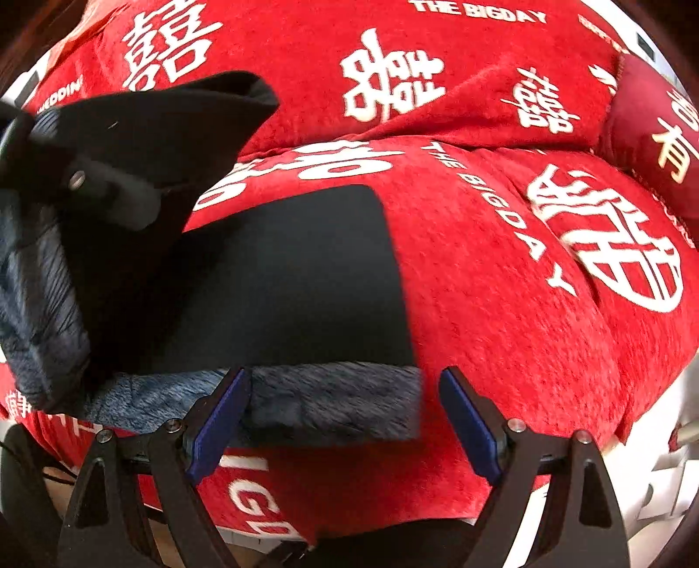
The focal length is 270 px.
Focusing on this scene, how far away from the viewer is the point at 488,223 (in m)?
0.232

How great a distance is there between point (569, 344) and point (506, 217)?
14.9 cm

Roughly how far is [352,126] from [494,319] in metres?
0.400

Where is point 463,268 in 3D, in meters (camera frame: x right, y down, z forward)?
(0.095, -0.024, 0.197)

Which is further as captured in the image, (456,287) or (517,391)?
(456,287)

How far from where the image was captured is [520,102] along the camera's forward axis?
31.4cm

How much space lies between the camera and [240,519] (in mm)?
137

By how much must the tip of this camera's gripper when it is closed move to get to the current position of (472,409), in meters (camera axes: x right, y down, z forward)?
(0.044, 0.003, -0.048)

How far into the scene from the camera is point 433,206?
0.828ft

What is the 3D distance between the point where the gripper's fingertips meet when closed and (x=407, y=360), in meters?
0.032

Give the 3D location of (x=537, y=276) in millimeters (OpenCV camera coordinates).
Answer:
(169, -19, 188)

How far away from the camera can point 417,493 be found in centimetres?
12.6

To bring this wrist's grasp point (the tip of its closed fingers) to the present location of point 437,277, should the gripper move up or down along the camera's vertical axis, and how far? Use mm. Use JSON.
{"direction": "up", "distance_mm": 52}

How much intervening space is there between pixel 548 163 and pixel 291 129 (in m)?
0.464

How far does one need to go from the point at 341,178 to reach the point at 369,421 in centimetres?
28.7

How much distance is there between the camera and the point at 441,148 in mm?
380

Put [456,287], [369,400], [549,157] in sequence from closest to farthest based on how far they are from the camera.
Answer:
[369,400] < [456,287] < [549,157]

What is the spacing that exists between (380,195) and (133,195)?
0.244m

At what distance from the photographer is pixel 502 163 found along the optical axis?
1.165 ft

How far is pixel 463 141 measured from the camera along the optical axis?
0.390m

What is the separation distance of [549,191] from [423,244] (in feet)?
0.909

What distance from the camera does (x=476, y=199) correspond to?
26.2 cm

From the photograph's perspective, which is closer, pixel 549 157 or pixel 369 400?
pixel 369 400

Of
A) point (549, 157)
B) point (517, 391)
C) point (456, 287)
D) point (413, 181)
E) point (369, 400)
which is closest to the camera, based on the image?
point (369, 400)

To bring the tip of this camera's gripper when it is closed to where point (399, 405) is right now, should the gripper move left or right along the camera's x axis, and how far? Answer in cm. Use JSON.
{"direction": "right", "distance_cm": 2.6}

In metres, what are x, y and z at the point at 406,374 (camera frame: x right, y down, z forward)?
(0.031, 0.038, 0.126)
